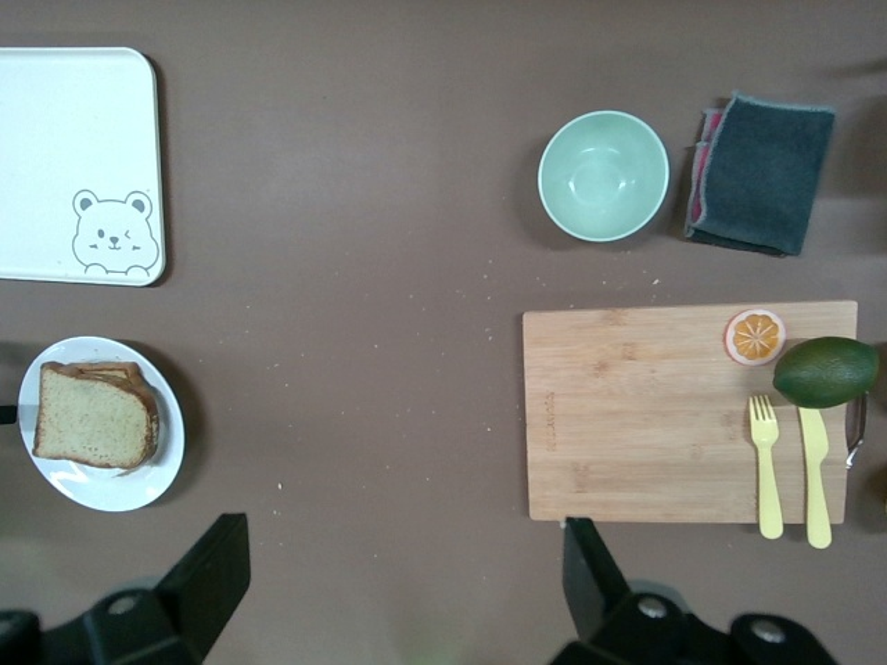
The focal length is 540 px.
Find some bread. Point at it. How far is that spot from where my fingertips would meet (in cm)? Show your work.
Where the fingertips would meet: at (411, 530), depth ≈ 16.4 cm
Bread: at (97, 414), depth ≈ 62.0 cm
Ahead = object depth - fingertip depth = 62.0 - 16.4 = 45.6 cm
Right of the fingertips ≈ -39.7 cm
Down from the fingertips ≈ 3.4 cm
Straight-line distance = √(ahead² + right² + down²) = √(45.6² + (-39.7)² + 3.4²) = 60.6 cm
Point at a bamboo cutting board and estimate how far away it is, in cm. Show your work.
Pixel: (639, 437)
Opposite edges: (690, 306), (690, 521)
Size in the image = 521 - 306 = 215 px
Physical size ≈ 23.6 cm
Depth = focal length · physical size / size in the image = 540 · 23.6 / 215 = 59.3 cm
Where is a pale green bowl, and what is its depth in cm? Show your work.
Pixel: (604, 160)
Opposite edges: (538, 176), (668, 176)
Size in the image = 668 - 538 = 130 px
Physical size ≈ 12.0 cm
Depth = focal length · physical size / size in the image = 540 · 12.0 / 130 = 49.8 cm
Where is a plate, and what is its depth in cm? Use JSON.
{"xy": [115, 491], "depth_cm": 67.5}
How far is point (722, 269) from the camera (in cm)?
55.0
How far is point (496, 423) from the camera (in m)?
0.612
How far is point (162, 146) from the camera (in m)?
0.619
